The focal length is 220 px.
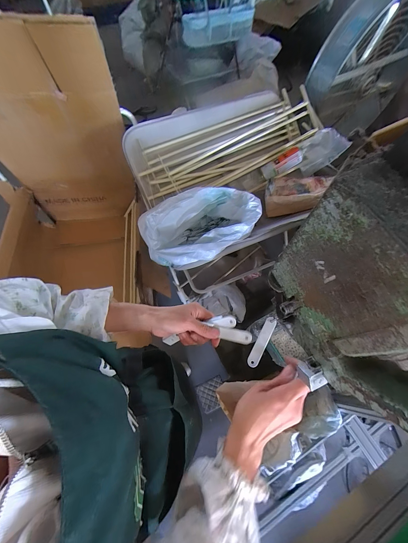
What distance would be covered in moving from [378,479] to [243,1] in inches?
122.96

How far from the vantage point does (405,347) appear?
0.120m

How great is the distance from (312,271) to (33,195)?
64.04 inches

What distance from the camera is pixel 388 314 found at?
0.395 ft

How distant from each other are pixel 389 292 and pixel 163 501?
478 millimetres

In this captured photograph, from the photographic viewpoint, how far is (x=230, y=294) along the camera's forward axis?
1.106 meters

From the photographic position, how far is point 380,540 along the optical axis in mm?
426

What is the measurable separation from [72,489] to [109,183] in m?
1.442

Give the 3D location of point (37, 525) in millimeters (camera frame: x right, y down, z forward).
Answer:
(-104, 160, 138)

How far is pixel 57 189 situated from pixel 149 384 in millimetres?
1338

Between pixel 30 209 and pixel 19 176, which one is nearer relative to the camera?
pixel 19 176

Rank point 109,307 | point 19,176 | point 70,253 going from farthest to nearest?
point 70,253, point 19,176, point 109,307

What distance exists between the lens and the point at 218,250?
1.990 ft

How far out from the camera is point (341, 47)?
1126 mm

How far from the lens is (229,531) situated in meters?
0.231

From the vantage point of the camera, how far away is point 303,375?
22.2 cm

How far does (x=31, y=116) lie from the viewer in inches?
36.39

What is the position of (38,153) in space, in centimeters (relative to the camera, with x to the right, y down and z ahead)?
(-81.5, -58.1, 108.0)

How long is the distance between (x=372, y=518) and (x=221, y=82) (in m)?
3.063

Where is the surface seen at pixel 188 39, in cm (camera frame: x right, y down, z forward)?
(-14.6, -213.2, 201.2)

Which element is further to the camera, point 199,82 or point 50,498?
point 199,82

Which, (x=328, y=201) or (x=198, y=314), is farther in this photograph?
(x=198, y=314)

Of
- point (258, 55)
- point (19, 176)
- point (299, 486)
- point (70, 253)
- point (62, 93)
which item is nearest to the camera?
point (62, 93)
